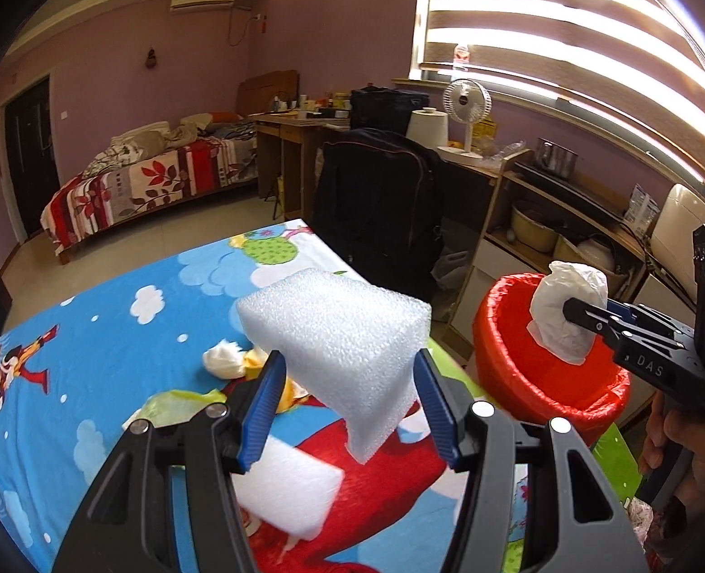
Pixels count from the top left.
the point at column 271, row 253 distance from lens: 44.9 cm
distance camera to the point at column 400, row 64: 108.0 cm
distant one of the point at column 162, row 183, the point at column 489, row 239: the point at column 162, row 183
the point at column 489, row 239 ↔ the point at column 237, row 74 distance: 352.7 cm
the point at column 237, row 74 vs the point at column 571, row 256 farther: the point at column 237, row 74
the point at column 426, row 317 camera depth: 12.8 cm
